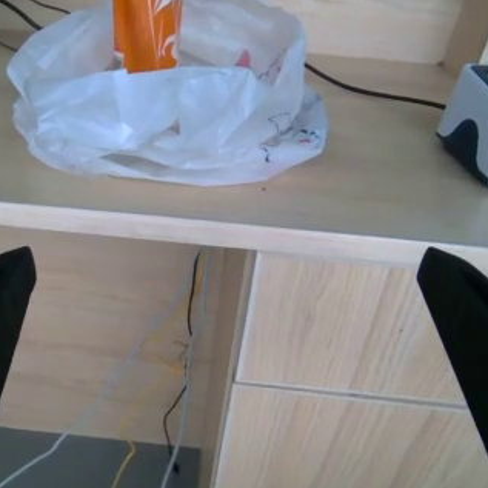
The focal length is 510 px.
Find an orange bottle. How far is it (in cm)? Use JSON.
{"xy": [154, 40], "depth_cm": 43.7}
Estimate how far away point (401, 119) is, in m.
0.523
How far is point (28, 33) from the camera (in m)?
0.727
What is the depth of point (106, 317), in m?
1.038
